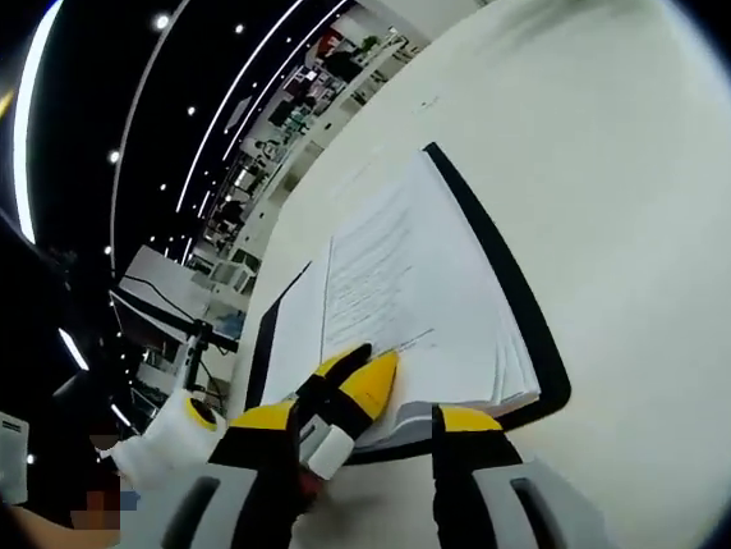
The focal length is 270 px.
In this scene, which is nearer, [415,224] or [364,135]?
[415,224]

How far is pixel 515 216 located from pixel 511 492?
169mm

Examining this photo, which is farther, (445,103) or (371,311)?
(445,103)

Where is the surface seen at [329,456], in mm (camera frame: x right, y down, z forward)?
(-20, 101, 126)

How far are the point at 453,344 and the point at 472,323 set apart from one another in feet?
0.057

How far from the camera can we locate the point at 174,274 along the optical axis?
13.071 feet

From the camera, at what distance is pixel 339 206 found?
0.481 metres

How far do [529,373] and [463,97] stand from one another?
0.369 metres

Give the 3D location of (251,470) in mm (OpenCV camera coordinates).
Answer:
(-33, 55, 57)

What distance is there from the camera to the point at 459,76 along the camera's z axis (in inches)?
14.08

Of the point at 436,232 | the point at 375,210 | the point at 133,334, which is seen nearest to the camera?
the point at 436,232

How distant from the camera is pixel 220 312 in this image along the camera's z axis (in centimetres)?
400.7

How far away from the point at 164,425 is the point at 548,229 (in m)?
0.258

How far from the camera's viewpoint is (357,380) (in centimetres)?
16.1

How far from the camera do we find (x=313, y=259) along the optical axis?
0.432 metres

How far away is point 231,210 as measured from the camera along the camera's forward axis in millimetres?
4518

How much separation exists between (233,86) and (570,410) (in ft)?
18.448

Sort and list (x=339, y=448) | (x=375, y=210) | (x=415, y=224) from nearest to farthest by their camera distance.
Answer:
(x=339, y=448) < (x=415, y=224) < (x=375, y=210)

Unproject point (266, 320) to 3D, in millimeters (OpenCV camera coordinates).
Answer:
(-207, 94, 531)

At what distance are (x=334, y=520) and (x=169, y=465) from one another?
0.465ft

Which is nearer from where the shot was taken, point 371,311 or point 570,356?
point 570,356

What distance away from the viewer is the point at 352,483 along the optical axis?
162 mm

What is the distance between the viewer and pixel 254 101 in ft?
16.595
